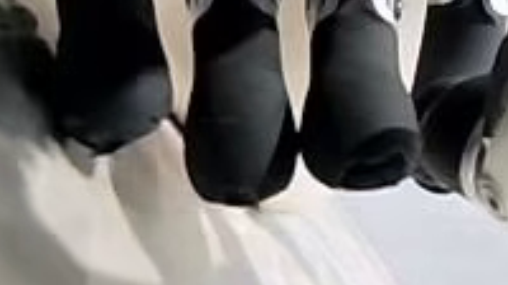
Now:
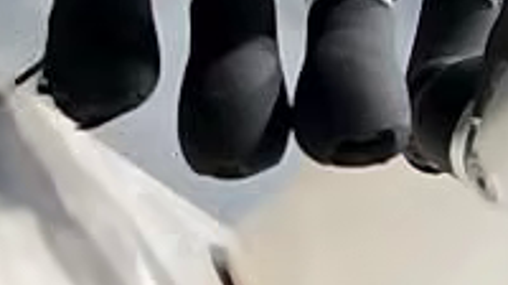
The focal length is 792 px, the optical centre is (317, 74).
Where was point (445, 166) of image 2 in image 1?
on the gripper
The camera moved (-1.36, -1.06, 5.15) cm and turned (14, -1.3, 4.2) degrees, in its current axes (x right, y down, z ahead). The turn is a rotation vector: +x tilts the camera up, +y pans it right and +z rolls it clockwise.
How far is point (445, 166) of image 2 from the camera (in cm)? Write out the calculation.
Same point in image 1: it moves with the camera, so can't triangulate
Depth ≈ 12.1 cm
